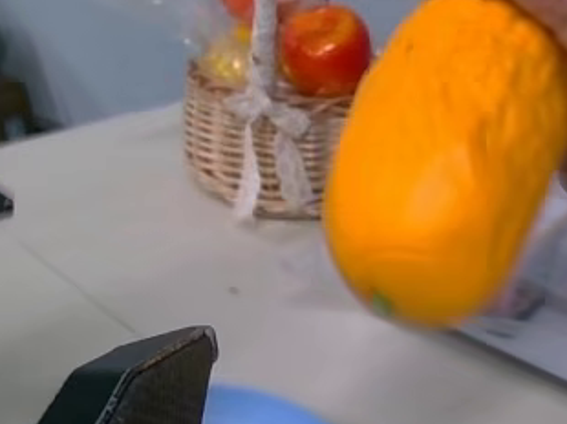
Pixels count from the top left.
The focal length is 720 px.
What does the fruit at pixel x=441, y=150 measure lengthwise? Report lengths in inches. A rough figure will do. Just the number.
3

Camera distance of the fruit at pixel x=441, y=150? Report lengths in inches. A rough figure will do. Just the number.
6

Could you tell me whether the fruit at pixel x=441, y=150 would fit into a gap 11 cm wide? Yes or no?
yes

